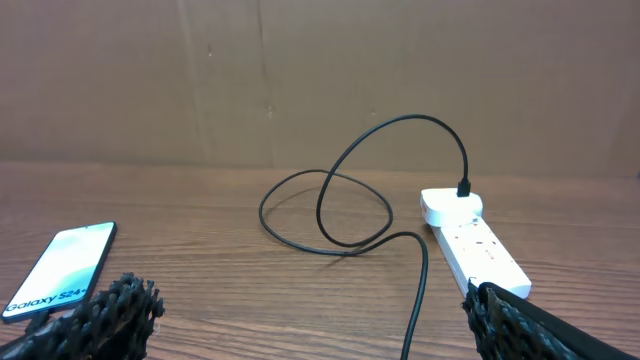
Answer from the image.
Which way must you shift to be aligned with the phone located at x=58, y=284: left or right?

Left, as far as I can tell.

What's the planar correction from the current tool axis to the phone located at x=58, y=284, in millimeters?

You'd move 287 millimeters to the left and 183 millimeters down.

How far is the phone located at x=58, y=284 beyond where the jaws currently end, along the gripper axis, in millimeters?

201 millimeters or so.

